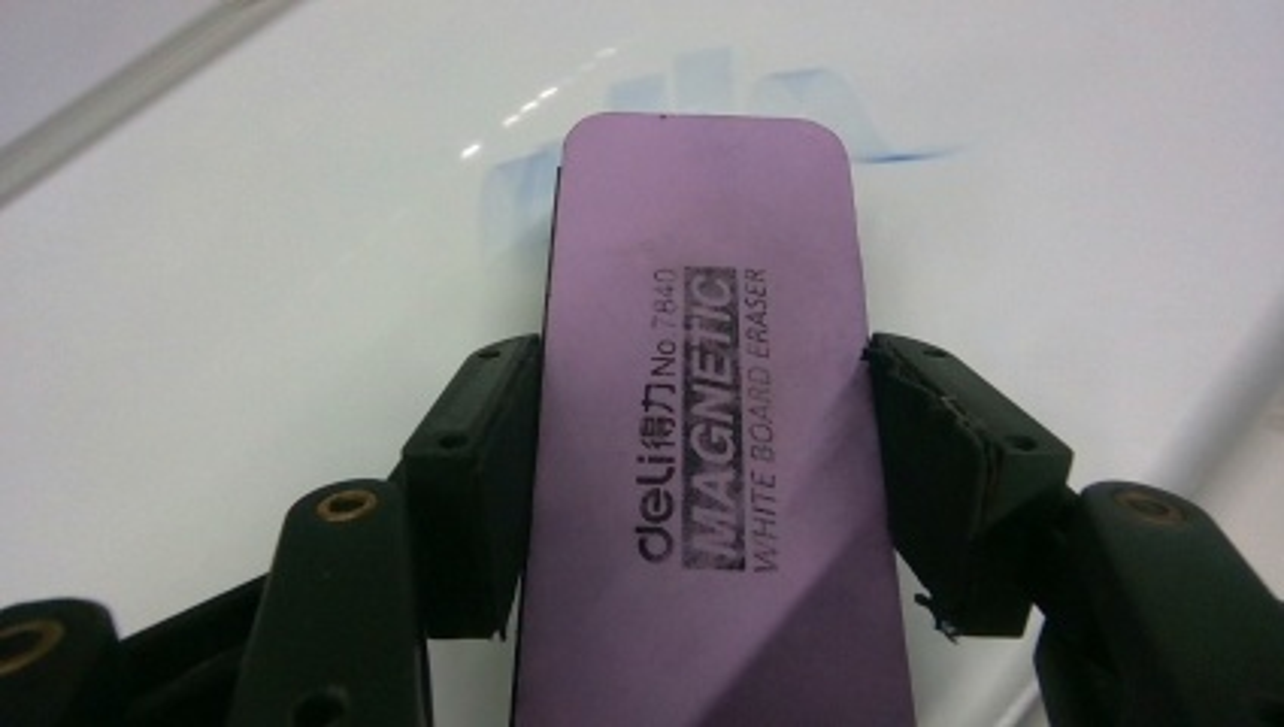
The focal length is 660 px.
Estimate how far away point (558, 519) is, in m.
0.081
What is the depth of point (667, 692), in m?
0.074
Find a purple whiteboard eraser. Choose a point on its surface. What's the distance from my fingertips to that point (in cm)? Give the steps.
Where the fingertips would meet: at (698, 407), depth: about 11.4 cm
Purple whiteboard eraser: at (710, 601), depth: about 7.7 cm
Forward = object depth - fingertip depth = 7.7 - 11.4 = -3.7 cm
Right of the fingertips: about -0.2 cm
Down from the fingertips: about 2.0 cm
Straight-line distance = sqrt(forward^2 + right^2 + down^2) = sqrt((-3.7)^2 + (-0.2)^2 + 2.0^2) = 4.2 cm
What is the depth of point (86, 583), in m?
0.130
